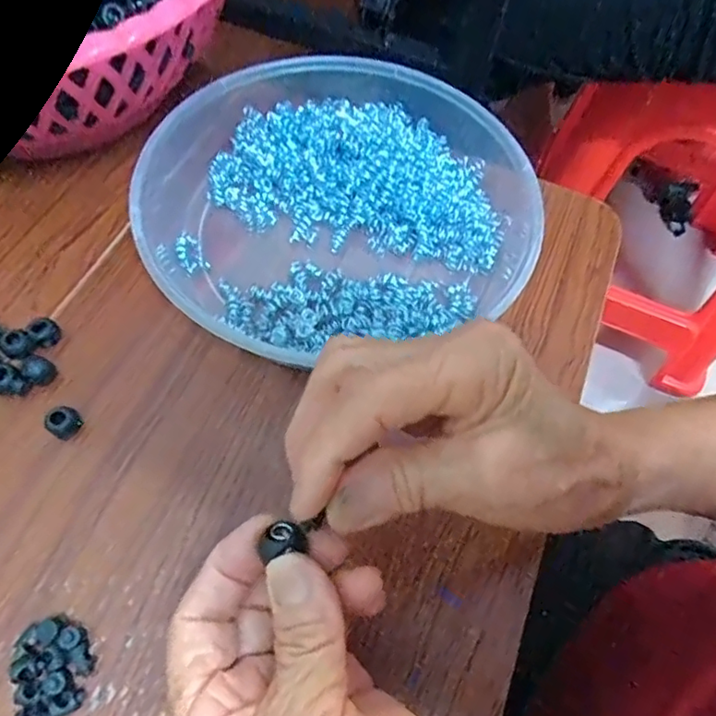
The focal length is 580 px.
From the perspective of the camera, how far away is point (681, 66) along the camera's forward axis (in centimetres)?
60.3

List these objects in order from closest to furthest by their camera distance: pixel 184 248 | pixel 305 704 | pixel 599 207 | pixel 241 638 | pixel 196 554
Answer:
1. pixel 305 704
2. pixel 241 638
3. pixel 196 554
4. pixel 184 248
5. pixel 599 207

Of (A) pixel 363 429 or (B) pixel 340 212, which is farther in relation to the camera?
(B) pixel 340 212

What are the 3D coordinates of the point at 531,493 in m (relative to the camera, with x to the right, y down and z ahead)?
(0.053, 0.041, 0.177)

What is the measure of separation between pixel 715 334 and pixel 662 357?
89 mm

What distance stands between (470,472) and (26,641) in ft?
0.66

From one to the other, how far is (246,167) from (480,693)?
32.0 centimetres

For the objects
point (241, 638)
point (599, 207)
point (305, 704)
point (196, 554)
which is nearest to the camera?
point (305, 704)

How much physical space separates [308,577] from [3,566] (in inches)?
6.91

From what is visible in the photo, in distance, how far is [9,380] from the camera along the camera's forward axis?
295mm

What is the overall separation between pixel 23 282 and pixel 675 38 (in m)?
0.63

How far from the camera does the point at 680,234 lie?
1.15m

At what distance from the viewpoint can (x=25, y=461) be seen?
291 millimetres

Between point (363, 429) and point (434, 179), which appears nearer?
point (363, 429)

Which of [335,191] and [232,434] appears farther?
[335,191]

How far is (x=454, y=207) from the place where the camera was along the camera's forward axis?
358mm

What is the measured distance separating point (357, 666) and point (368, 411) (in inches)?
4.30

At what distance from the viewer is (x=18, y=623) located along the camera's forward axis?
0.854 feet

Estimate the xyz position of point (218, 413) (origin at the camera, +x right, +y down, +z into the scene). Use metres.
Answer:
(-0.073, 0.029, 0.303)

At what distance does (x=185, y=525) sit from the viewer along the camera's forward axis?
27.7 centimetres

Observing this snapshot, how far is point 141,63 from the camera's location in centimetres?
32.1

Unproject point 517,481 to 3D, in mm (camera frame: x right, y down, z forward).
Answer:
(48, 37, 176)

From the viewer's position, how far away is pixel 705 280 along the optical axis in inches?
46.53
